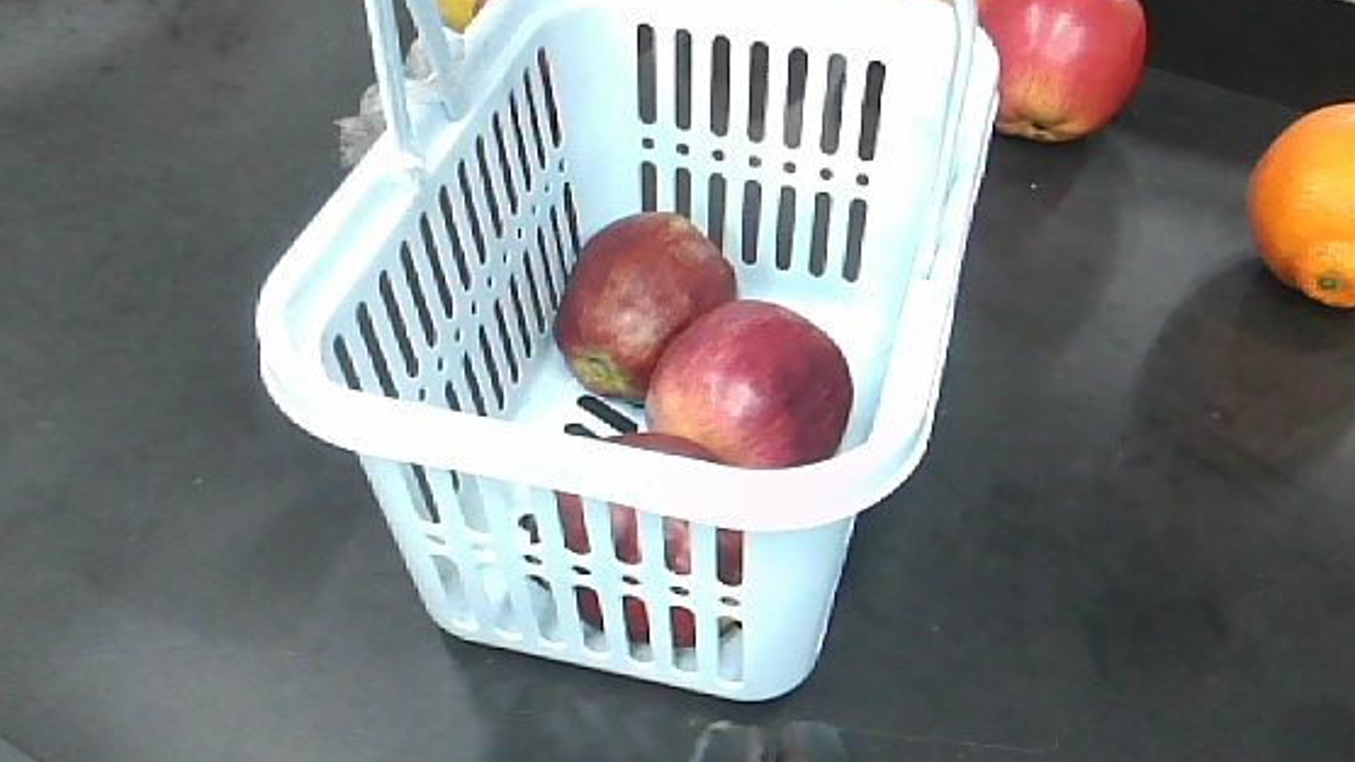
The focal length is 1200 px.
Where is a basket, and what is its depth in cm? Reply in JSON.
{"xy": [801, 113], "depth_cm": 52.3}
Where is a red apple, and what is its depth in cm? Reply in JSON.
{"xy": [752, 383], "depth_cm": 44.9}
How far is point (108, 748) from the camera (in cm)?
41.9
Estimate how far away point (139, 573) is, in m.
0.466
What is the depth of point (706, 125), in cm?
52.5
